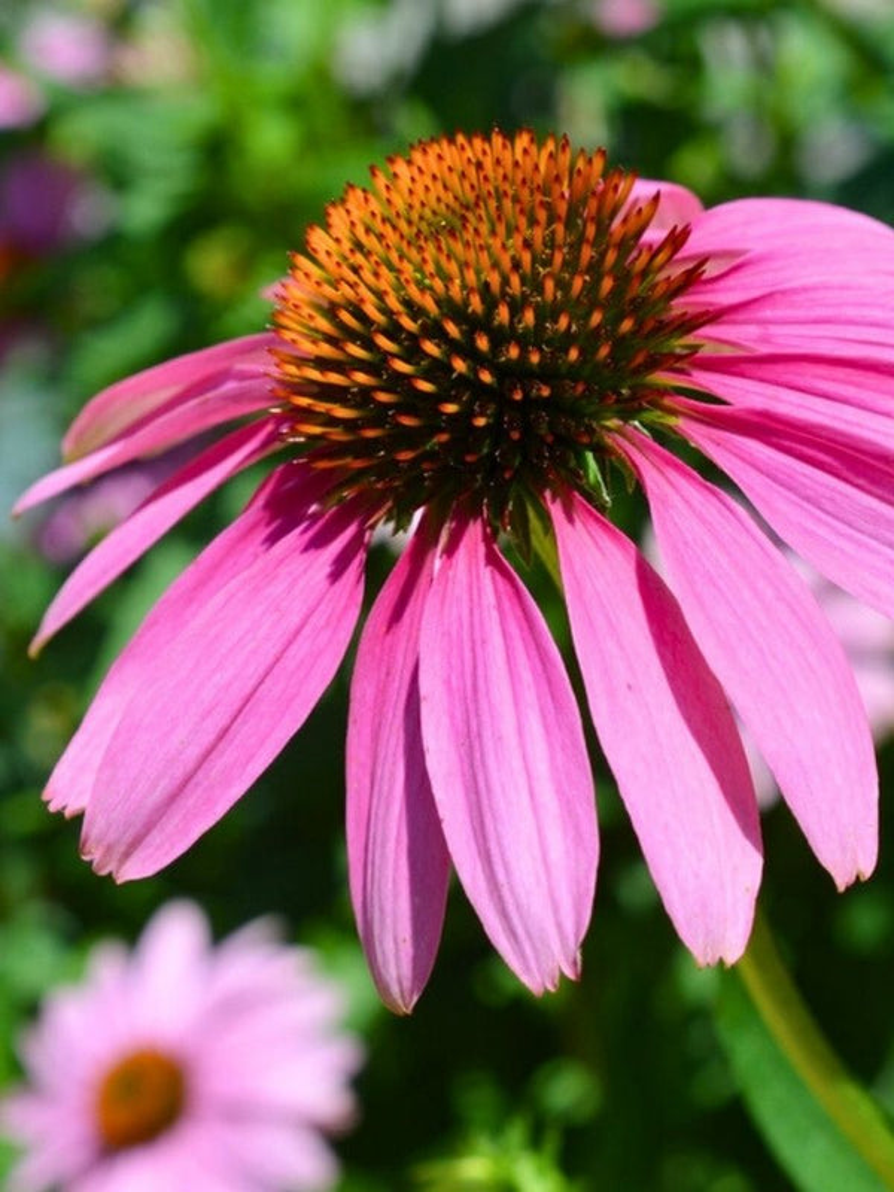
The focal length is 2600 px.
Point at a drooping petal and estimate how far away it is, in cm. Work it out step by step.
Position in the image: (392, 791)
Opposite edges: (401, 1010), (419, 528)
Size in pixels = √((419 - 401)² + (1010 - 528)²) = 482 px
Real size ≈ 3.5 cm
Depth = focal length · real size / size in pixels = 2600 · 3.5 / 482 = 18.9 cm
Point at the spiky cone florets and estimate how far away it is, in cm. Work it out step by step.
Position in the image: (480, 325)
Opposite edges: (292, 426), (677, 227)
Size in pixels = √((677 - 292)² + (426 - 227)²) = 433 px
Real size ≈ 3.6 cm
Depth = focal length · real size / size in pixels = 2600 · 3.6 / 433 = 21.6 cm
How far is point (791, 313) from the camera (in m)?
0.205
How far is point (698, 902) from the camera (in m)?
0.177
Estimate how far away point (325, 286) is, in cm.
22.0
